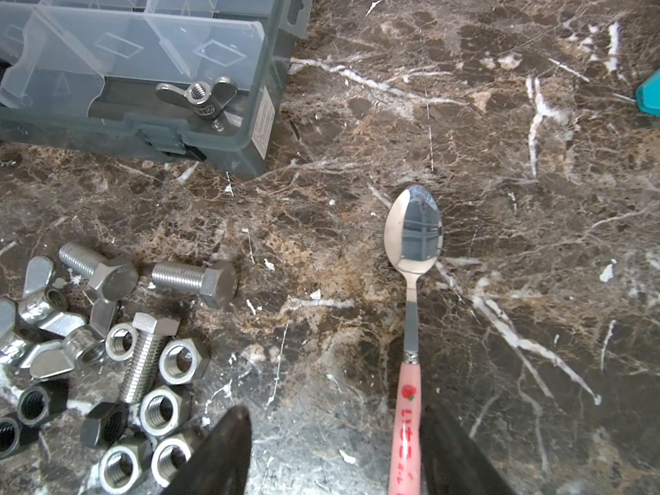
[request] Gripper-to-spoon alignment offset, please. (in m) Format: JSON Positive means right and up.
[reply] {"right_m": 0.045, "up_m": 0.012}
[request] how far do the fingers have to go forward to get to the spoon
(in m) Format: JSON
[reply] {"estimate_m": 0.098}
